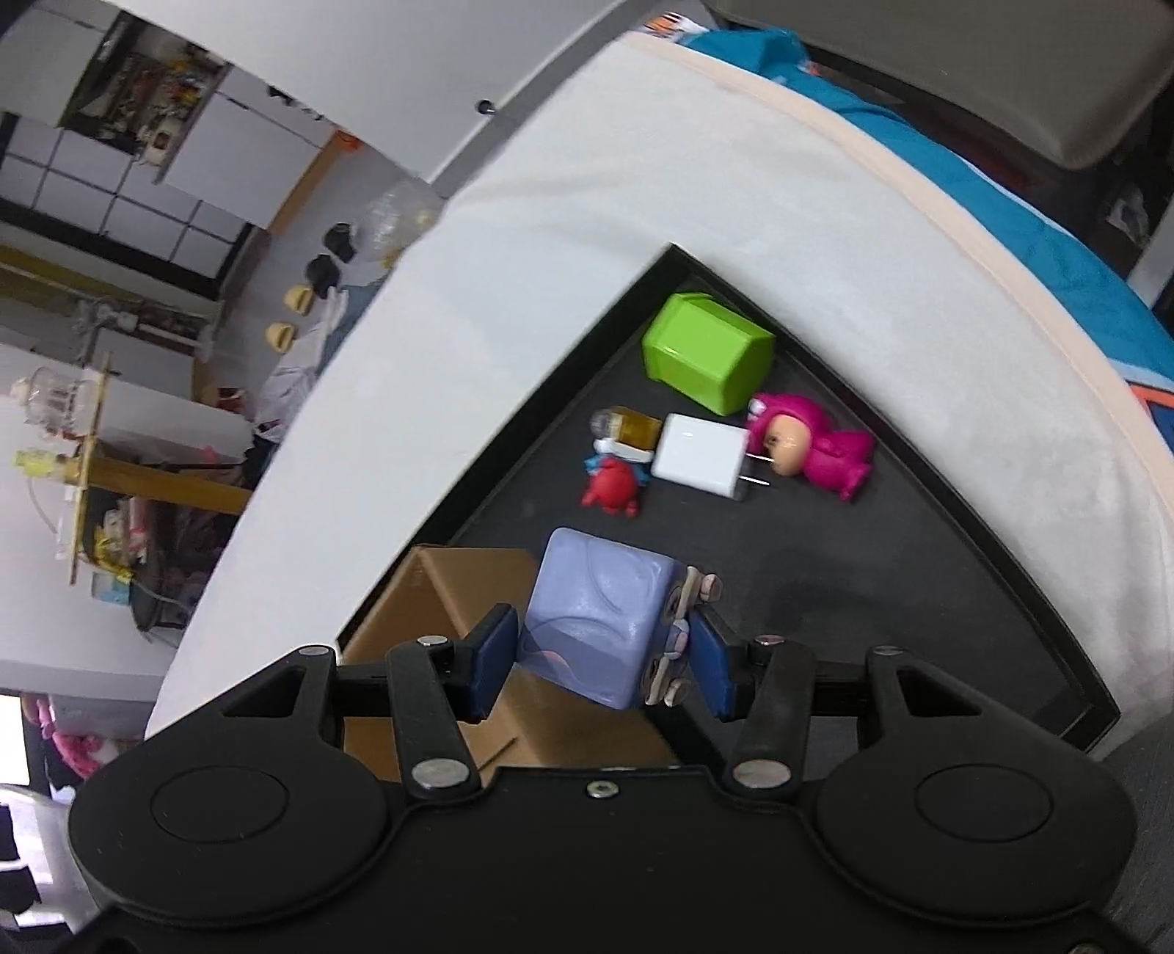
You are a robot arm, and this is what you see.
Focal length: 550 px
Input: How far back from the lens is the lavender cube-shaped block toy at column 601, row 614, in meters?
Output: 0.126 meters
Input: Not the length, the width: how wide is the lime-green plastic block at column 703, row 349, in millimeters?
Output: 63 millimeters
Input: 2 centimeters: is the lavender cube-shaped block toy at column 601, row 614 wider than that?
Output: yes
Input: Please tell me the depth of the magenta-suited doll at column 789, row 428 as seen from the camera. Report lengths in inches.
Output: 9.2 inches
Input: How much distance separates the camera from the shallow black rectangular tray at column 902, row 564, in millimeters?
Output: 220 millimeters
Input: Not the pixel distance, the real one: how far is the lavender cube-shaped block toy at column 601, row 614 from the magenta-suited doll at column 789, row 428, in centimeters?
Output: 14.6 centimeters
